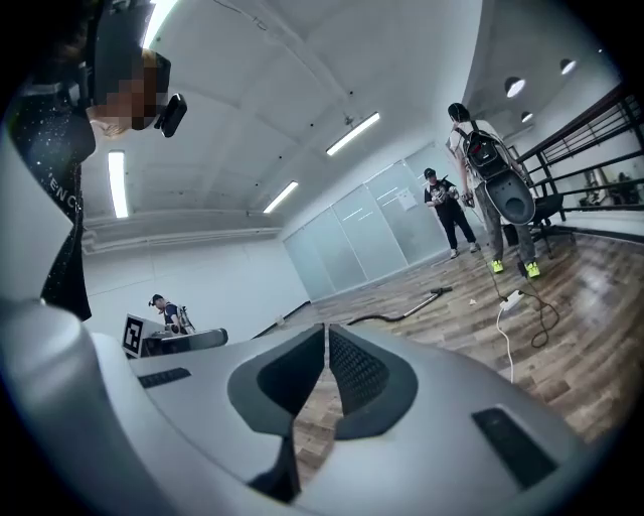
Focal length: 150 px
<question>Point [289, 243] or point [404, 201]: which one is nearer the camera?
A. point [289, 243]
B. point [404, 201]</question>
<answer>B</answer>
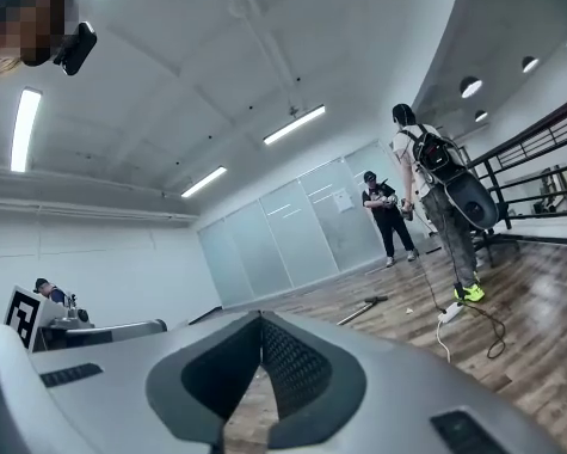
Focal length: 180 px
<question>Point [213, 87] or point [264, 289]: which one is nearer the camera?
A. point [213, 87]
B. point [264, 289]</question>
<answer>A</answer>
